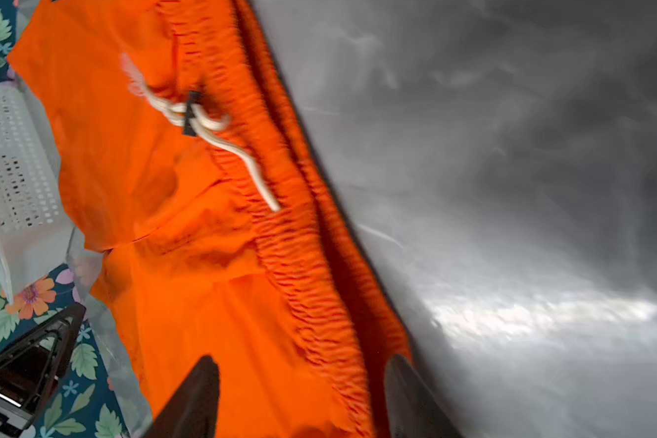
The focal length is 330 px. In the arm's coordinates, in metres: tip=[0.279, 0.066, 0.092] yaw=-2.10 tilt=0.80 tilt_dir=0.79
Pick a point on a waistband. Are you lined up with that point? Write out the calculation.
Waistband: at (294, 265)
Going straight down, the gripper lands at: (292, 371)
Error right in the picture: about -0.055 m
Error up in the picture: about -0.013 m (measured in the arm's xy plane; from this camera angle, the point appears above the landing spot)
Picture right, in the arm's axes = (cos(yaw), sin(yaw)) = (cos(-2.10), sin(-2.10)) = (-0.505, -0.863)
Picture up, in the arm's axes = (-sin(yaw), cos(yaw)) = (0.863, -0.505)
Move = error right * picture right + error up * picture up = -0.055 * (-0.505, -0.863) + (-0.013) * (0.863, -0.505) = (0.017, 0.054) m
New position = tip + move = (0.279, 0.066) + (0.017, 0.054) = (0.296, 0.120) m
Distance to move = sqrt(0.017^2 + 0.054^2) = 0.057 m
Lined up (within 0.02 m)? 0.057 >= 0.02, so no
